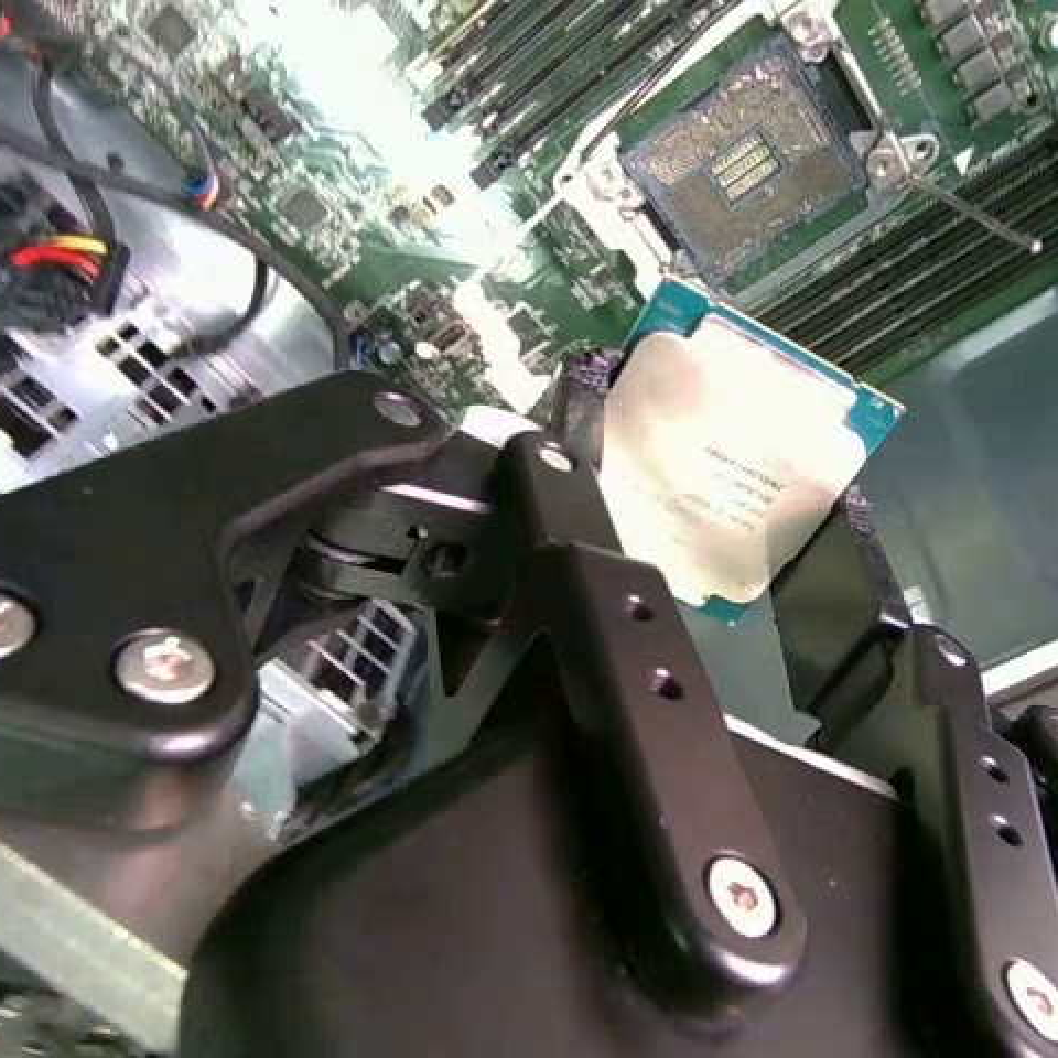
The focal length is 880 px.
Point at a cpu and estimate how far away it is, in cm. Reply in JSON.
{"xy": [739, 452], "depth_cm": 14.3}
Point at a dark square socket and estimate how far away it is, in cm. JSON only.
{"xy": [754, 166], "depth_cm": 26.7}
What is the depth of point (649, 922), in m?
0.060
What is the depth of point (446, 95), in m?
0.246
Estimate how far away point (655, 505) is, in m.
0.148
